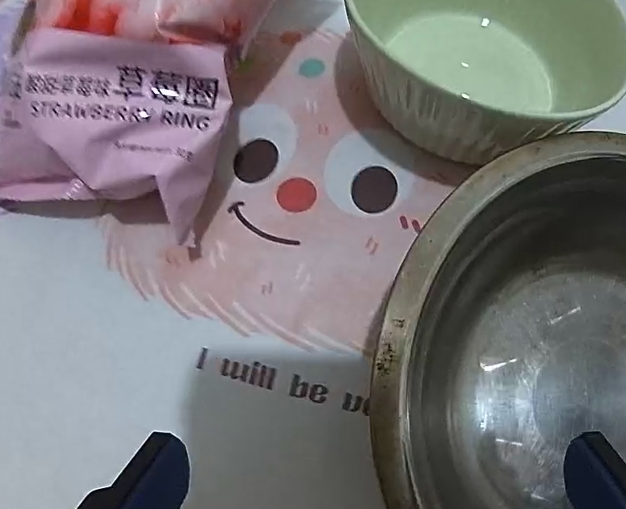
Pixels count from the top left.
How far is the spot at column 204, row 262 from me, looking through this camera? 19.5 cm from the camera.
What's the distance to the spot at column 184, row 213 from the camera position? Around 17.0 cm.
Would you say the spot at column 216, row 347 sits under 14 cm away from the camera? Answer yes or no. No
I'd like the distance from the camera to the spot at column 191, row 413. That's 17.6 cm.
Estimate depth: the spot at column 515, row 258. About 16.7 cm from the camera.
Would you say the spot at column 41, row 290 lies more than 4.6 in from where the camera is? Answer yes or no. Yes
